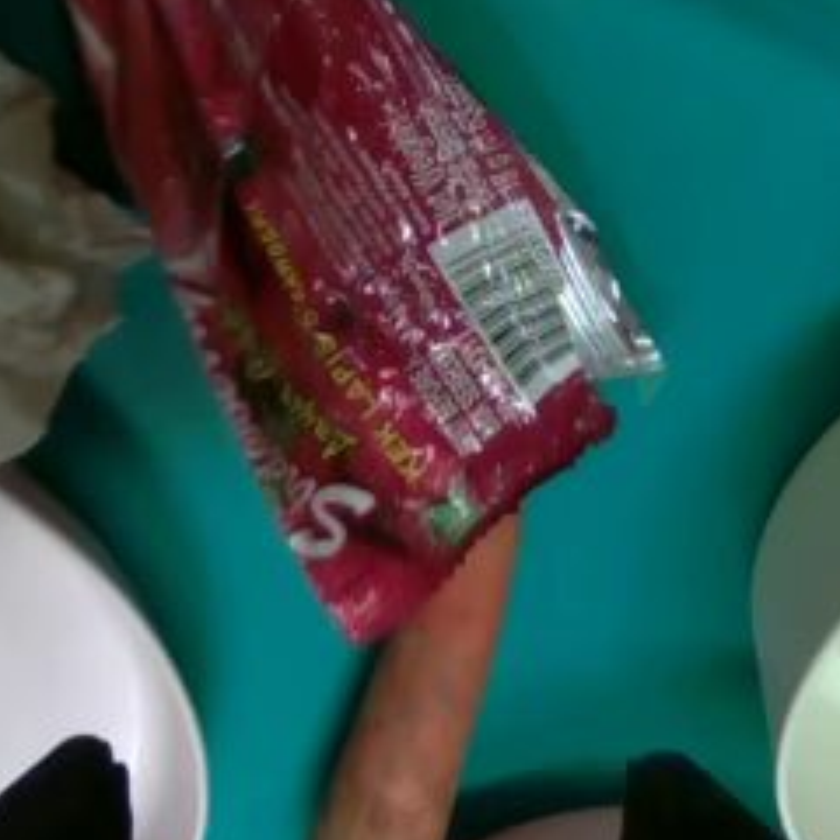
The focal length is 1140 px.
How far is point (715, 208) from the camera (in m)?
0.179
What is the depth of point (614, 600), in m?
0.220
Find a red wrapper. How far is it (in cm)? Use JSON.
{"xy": [411, 320], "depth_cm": 16.9}
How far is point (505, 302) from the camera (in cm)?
17.3
